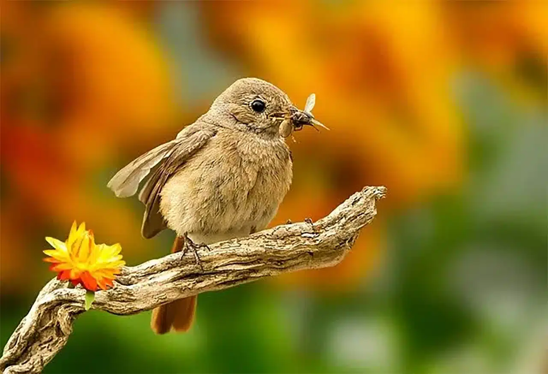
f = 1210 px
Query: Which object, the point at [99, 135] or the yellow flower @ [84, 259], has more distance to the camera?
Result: point at [99, 135]
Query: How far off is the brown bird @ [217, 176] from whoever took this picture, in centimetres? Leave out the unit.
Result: 56.5
